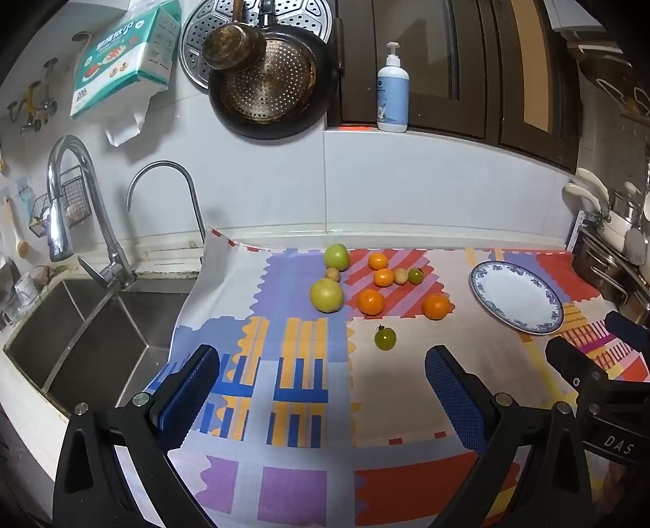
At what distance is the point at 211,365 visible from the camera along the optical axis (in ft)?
0.31

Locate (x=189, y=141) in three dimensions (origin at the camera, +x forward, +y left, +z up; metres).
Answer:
(0.386, 0.257, 0.261)

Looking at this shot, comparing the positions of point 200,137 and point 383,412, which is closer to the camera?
point 383,412

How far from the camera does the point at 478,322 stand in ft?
1.07

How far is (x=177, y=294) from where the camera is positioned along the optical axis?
445 millimetres

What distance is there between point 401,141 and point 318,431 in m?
0.46

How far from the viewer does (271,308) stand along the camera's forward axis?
0.38m

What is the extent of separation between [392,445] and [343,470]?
0.179ft

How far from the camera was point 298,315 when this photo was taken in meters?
0.36

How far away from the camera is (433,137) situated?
1.246ft

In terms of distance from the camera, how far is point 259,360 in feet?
0.97

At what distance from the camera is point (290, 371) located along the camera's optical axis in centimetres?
28.2

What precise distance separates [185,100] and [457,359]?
0.62 meters

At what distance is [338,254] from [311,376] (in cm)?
22.4

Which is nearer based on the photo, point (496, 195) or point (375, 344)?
point (375, 344)

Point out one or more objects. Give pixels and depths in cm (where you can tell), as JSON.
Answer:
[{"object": "steel sink", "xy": [93, 345]}, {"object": "patterned cloth", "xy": [300, 405], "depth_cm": 24.3}]

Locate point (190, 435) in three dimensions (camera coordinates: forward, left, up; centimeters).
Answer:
(20.1, 14.2, -17.3)
